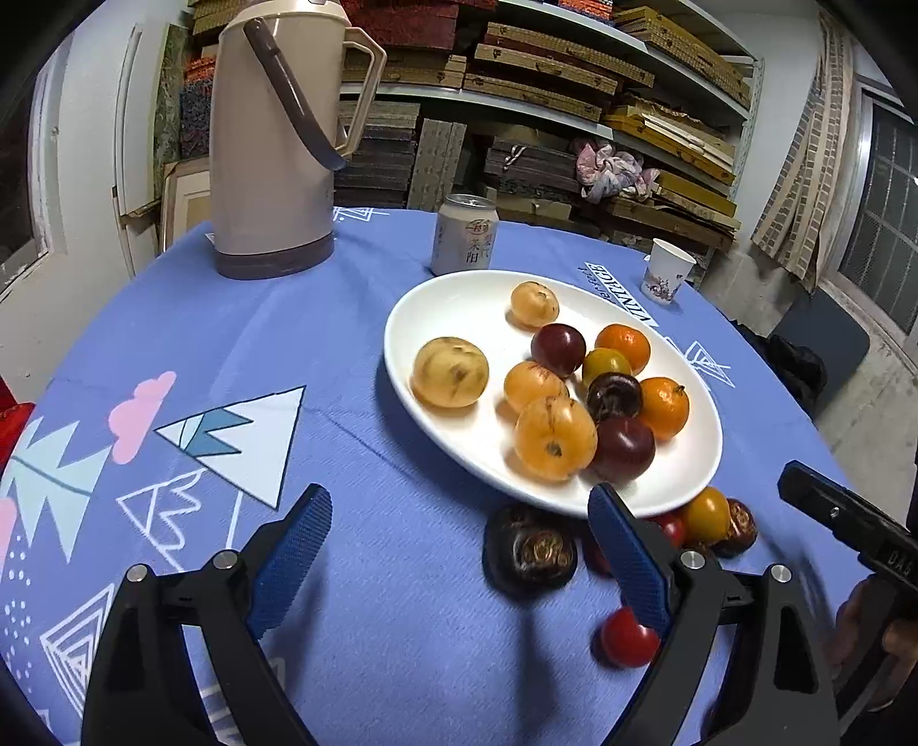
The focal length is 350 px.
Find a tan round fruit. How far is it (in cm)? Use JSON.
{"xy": [451, 369], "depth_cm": 18.8}
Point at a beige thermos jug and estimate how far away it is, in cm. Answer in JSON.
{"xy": [275, 156], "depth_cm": 25.0}
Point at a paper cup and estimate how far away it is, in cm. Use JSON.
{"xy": [671, 265], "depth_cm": 41.3}
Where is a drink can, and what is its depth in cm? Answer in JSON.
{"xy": [466, 218], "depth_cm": 31.9}
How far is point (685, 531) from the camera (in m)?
0.160
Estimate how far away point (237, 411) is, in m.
0.195
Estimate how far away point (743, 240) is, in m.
1.167
